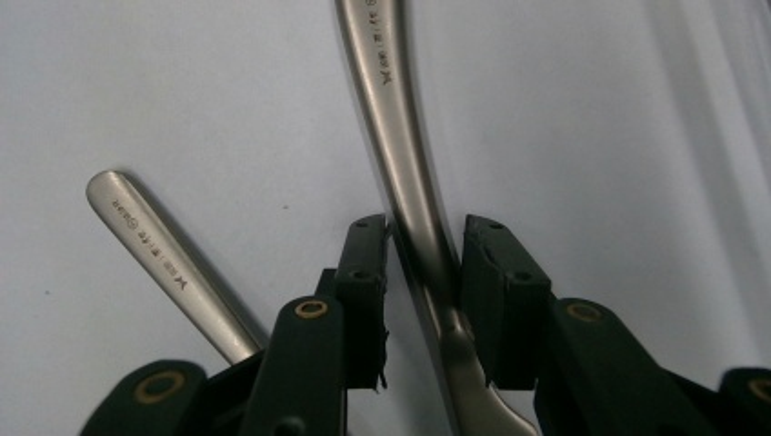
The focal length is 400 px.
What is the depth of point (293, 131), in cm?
9.2
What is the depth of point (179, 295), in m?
0.108
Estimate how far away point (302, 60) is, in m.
0.092
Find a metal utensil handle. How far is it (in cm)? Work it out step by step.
Position in the image: (130, 217)
Edges: (156, 281), (188, 254)
Size in pixels = sqrt((188 - 156)**2 + (281 - 254)**2) = 42 px
Actual size ~ 1.2 cm
Depth = focal length * actual size / size in pixels = 400 * 1.2 / 42 = 11.4 cm
